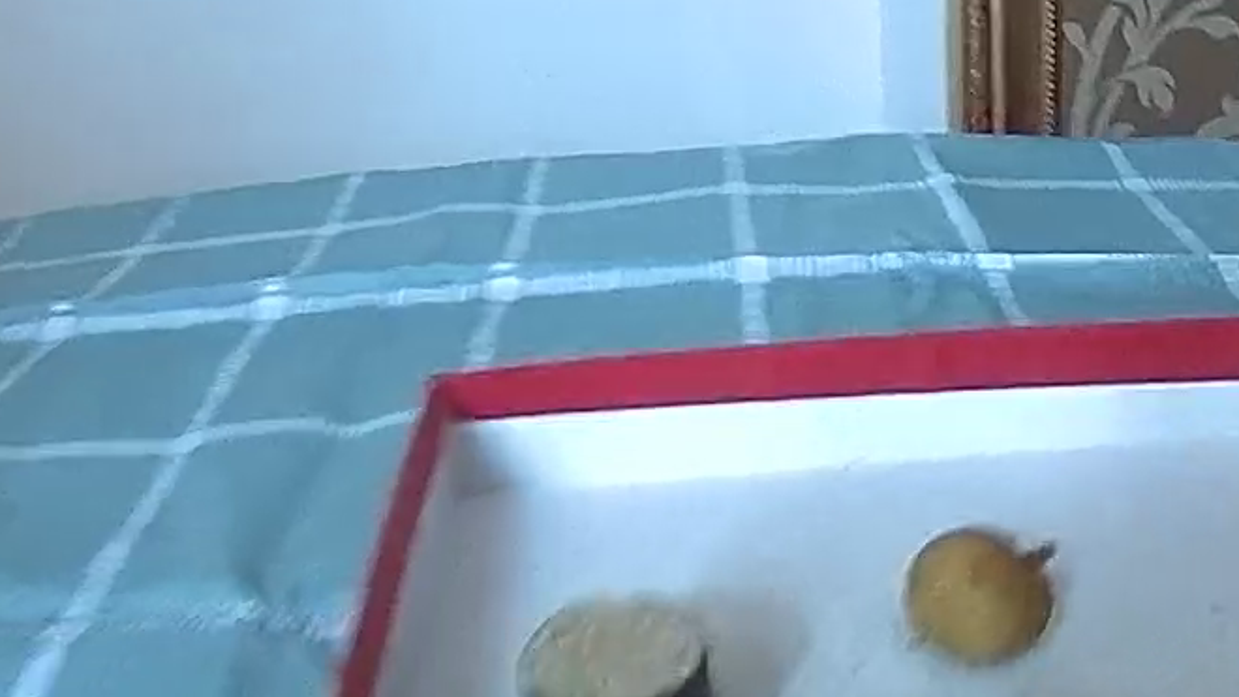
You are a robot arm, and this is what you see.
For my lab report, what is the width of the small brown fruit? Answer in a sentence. A gripper closing on the small brown fruit needs an opening of about 3.2 cm.
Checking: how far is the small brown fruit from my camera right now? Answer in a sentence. From the lens, the small brown fruit is about 28.2 cm away.
